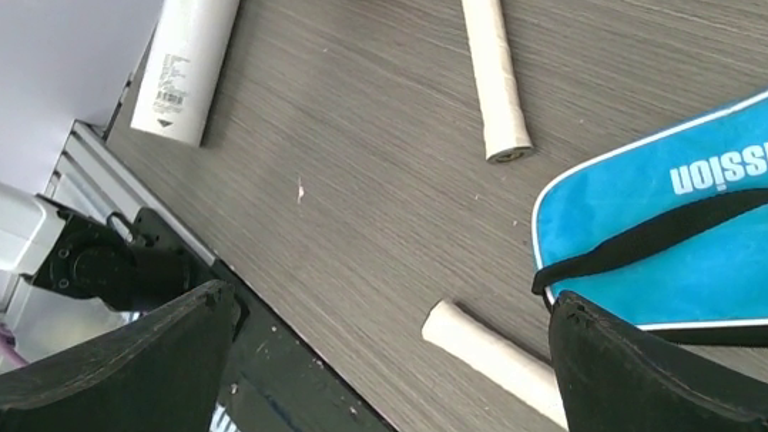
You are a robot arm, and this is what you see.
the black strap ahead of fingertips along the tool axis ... 4.7 inches
